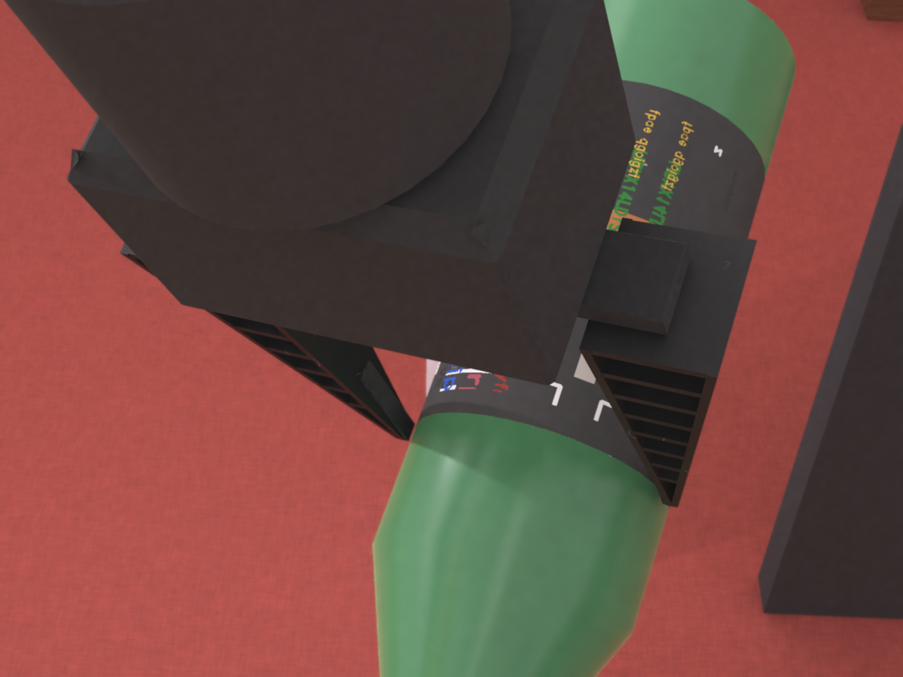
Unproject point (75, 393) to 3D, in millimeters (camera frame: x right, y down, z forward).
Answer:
(-446, 65, 1594)

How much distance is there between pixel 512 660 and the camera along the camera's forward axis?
34.0cm

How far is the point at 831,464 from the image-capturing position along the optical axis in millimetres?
1219

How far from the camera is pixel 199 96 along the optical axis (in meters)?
0.174

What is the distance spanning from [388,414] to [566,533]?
63mm

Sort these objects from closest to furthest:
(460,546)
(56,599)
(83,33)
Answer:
(83,33) → (460,546) → (56,599)

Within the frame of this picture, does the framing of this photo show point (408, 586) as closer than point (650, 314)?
No

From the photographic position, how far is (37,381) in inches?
63.24

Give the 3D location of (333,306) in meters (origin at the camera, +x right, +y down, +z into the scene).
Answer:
(-0.021, -0.006, 0.240)

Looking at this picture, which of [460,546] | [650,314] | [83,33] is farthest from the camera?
[460,546]

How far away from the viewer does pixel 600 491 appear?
13.75 inches

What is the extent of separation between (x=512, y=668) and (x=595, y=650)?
0.081 feet

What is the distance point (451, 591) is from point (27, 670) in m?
1.111

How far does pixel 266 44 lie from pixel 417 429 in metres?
0.221

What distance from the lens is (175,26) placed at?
161 mm

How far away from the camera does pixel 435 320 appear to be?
0.230 m

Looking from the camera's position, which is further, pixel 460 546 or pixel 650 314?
pixel 460 546

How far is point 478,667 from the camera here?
33.9 centimetres

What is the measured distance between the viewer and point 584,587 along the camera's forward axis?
1.121ft

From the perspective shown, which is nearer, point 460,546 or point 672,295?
point 672,295

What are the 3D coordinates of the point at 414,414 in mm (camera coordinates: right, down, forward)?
(-44, 89, 1581)

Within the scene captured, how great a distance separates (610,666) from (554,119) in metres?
1.205
